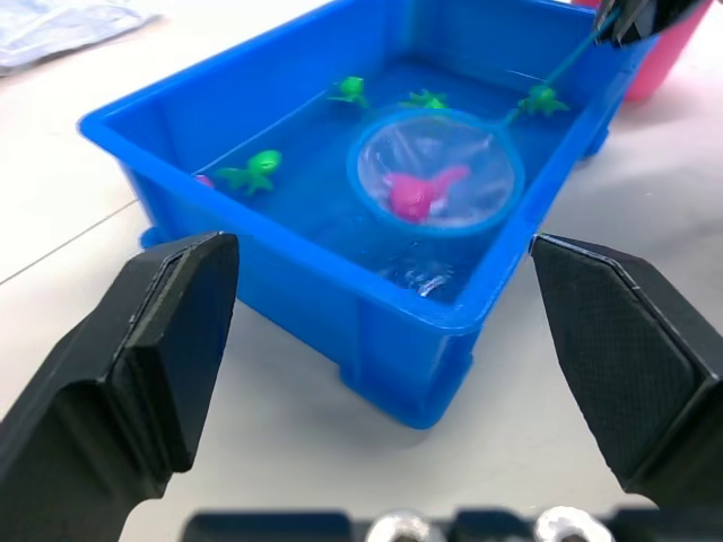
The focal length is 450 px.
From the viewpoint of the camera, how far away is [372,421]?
18.9 cm

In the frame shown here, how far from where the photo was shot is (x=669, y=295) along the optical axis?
66 millimetres

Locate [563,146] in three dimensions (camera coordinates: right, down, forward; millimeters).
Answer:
(90, -55, 196)

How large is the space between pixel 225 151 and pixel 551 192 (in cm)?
18.1

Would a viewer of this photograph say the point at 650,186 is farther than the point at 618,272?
Yes

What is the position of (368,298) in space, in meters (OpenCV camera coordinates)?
(0.003, 0.009, 0.139)

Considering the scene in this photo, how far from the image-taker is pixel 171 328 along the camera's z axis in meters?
0.061

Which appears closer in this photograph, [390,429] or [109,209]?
[390,429]

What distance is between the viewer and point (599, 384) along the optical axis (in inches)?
2.90

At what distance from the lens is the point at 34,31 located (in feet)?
1.357

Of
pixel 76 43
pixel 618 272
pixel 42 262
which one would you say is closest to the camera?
pixel 618 272

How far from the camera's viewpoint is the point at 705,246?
0.258m

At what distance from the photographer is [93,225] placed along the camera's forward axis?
0.869 feet

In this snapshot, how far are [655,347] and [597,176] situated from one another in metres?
0.273

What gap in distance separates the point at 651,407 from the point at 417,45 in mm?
368

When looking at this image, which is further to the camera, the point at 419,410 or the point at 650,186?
the point at 650,186

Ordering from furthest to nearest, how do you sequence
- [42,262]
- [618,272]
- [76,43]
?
[76,43], [42,262], [618,272]

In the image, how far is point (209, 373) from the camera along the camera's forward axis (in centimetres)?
7.6

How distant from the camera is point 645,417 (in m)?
0.063

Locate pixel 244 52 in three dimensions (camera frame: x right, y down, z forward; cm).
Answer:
(-6.3, -11.8, 24.0)

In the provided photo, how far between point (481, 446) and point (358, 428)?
0.051 m
